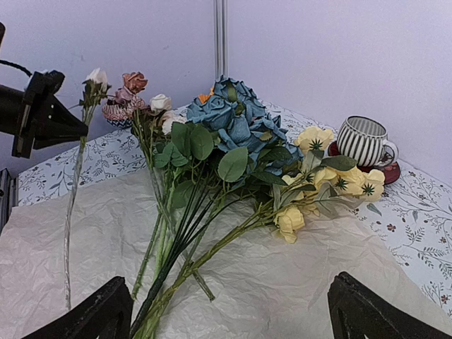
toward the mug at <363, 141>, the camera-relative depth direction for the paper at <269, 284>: farther
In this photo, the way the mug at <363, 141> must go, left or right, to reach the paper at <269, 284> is left.
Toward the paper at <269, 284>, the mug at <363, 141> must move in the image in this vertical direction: down.
